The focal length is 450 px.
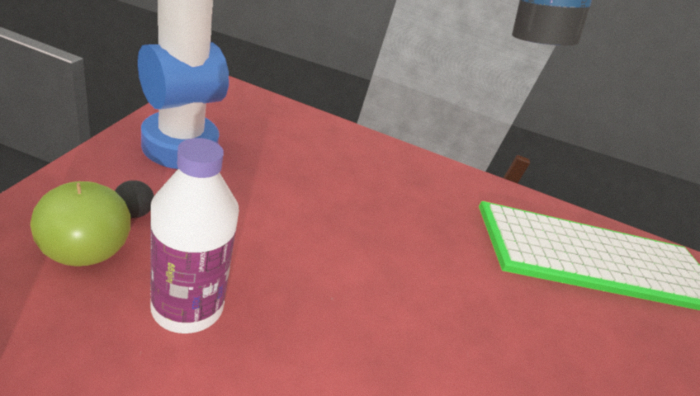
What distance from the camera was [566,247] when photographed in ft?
2.033

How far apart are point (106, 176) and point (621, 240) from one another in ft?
2.348

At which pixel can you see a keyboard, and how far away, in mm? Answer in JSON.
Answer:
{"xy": [592, 256], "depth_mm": 618}

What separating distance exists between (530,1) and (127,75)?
2.598 meters

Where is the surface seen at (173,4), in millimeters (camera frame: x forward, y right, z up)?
(449, -178, 195)

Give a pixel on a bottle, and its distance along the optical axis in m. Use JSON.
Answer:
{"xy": [191, 240], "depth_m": 0.318}

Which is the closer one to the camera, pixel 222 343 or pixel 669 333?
pixel 222 343

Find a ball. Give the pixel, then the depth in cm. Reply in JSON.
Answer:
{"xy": [136, 197], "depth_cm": 44.8}

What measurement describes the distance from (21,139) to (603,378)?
2.002 metres

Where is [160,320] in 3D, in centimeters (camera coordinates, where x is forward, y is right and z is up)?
(38.1, -16.2, -10.5)

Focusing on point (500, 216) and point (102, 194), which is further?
point (500, 216)

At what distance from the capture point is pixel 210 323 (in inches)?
15.56

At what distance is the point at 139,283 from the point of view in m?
0.412

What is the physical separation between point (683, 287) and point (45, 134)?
6.357ft

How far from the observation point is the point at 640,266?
24.94 inches

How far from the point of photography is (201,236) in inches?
12.52

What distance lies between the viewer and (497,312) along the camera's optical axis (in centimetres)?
50.9

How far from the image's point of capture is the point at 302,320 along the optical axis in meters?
0.429

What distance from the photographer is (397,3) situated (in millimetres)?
1383

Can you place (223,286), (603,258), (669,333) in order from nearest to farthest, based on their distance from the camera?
1. (223,286)
2. (669,333)
3. (603,258)
